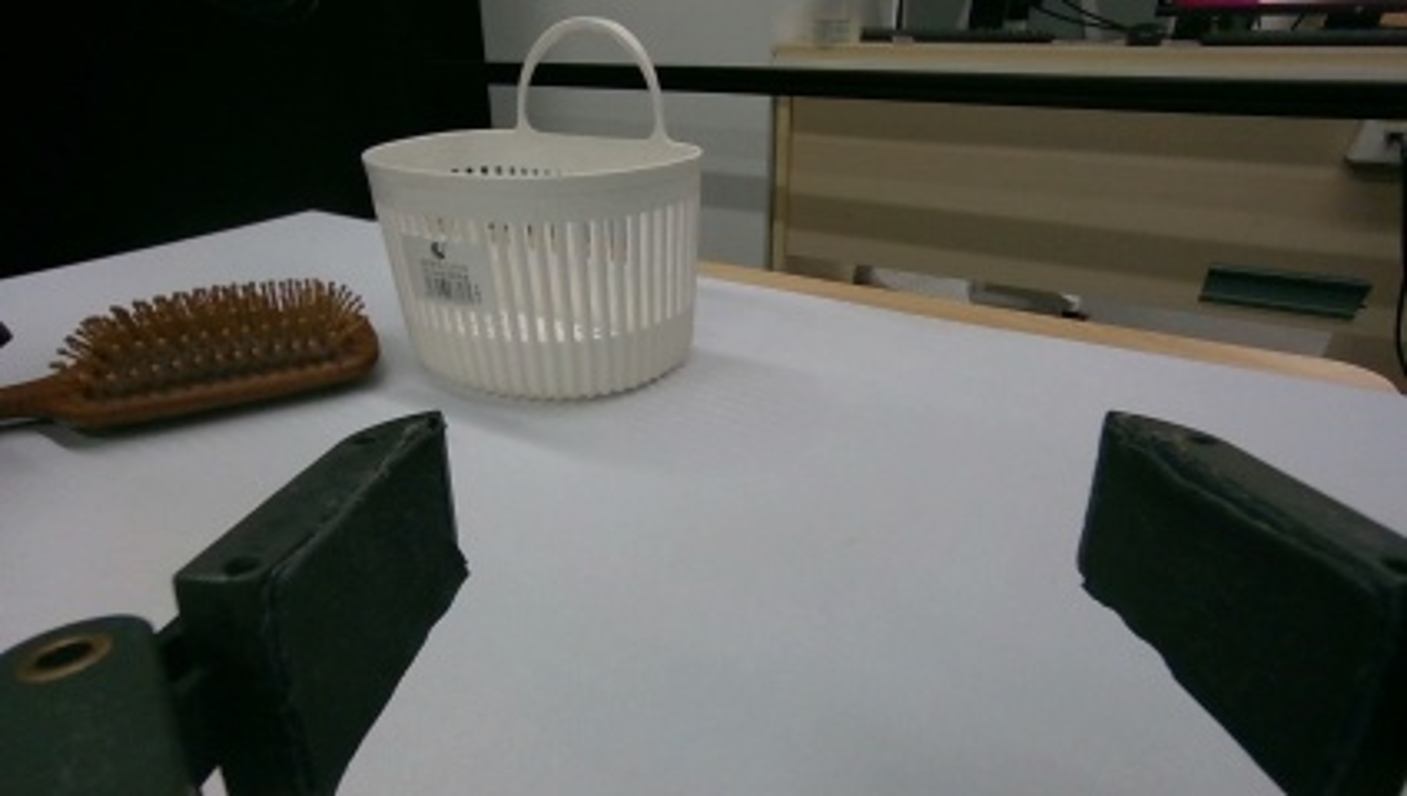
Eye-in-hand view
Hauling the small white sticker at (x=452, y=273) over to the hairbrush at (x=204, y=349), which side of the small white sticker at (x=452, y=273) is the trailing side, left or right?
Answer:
Right
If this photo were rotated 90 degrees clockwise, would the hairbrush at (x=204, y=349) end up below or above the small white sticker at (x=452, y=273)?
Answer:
Above
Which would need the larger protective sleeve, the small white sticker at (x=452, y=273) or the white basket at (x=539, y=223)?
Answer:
The white basket
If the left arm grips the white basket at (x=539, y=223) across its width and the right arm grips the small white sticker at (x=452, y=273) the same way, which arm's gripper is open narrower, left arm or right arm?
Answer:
Right arm
